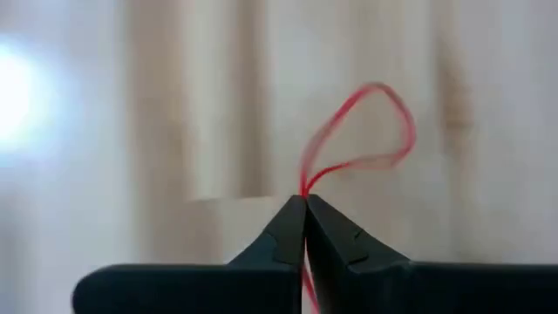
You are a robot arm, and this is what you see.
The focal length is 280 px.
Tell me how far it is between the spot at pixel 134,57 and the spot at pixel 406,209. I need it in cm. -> Measured in 3D, the distance from the spot at pixel 134,57 to the spot at pixel 406,209 is 17.5cm.
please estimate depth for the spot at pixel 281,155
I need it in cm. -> The spot at pixel 281,155 sits 15.3cm from the camera.
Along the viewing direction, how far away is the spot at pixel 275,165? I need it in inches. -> The z-distance from the camera to the spot at pixel 275,165 is 6.0in.
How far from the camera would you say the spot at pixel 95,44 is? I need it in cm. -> The spot at pixel 95,44 appears at a camera distance of 17.0cm.
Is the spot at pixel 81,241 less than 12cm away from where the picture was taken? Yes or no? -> No
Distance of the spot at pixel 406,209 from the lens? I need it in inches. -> The z-distance from the camera to the spot at pixel 406,209 is 5.6in.
